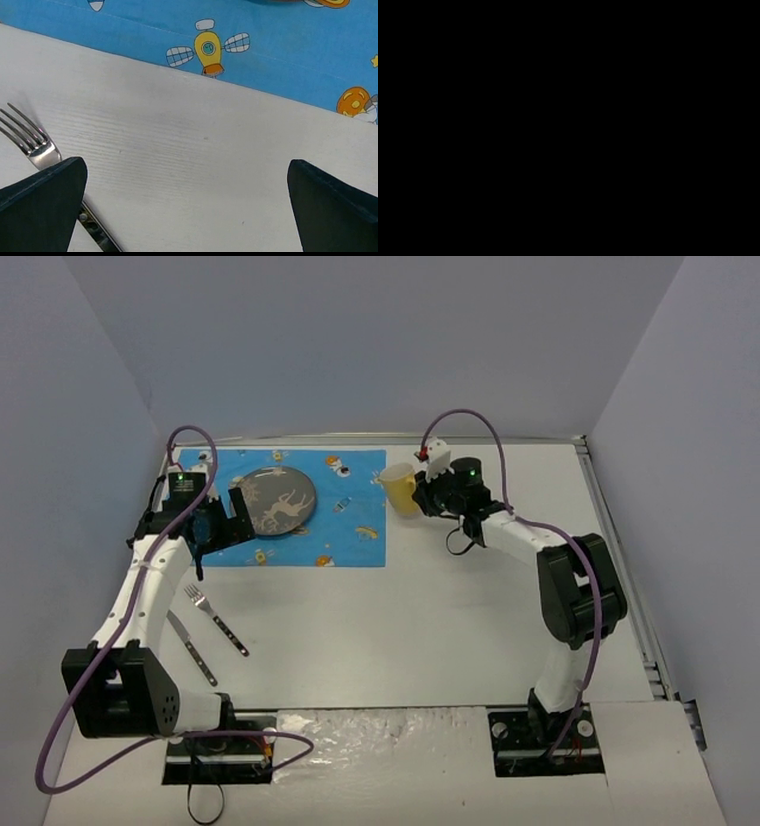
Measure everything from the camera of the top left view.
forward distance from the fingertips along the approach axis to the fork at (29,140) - 9 cm
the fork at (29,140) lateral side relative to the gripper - Left
